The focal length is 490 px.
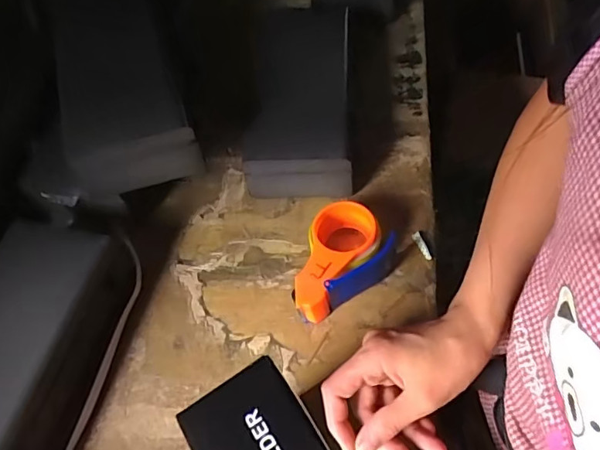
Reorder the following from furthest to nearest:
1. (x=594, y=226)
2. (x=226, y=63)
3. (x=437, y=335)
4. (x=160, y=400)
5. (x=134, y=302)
(x=226, y=63) → (x=134, y=302) → (x=160, y=400) → (x=437, y=335) → (x=594, y=226)

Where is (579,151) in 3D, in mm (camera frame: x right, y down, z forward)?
(143, -37, 245)

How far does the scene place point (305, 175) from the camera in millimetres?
680

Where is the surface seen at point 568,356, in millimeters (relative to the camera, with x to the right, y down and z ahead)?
(144, 70, 255)

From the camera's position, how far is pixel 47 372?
546mm

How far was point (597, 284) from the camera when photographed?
0.223 metres

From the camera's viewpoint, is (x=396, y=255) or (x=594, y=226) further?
(x=396, y=255)

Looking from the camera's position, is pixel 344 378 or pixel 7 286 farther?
pixel 7 286

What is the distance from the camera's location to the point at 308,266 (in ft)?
1.957

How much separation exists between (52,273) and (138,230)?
0.123 meters

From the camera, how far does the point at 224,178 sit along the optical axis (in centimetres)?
75.8

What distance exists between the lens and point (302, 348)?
23.74 inches

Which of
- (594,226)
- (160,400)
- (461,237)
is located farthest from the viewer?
(461,237)

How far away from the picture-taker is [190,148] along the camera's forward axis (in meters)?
0.618

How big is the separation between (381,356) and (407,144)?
46.7cm

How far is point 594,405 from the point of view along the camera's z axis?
0.240m

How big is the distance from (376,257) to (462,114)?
0.974m

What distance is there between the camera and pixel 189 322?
638 mm

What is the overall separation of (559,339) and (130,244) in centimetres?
58.8

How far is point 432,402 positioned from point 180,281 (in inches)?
16.39

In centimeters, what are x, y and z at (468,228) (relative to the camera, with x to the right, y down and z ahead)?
(48.8, 1.0, 140.3)

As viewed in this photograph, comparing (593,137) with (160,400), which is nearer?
(593,137)

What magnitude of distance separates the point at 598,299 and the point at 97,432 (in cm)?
55.1
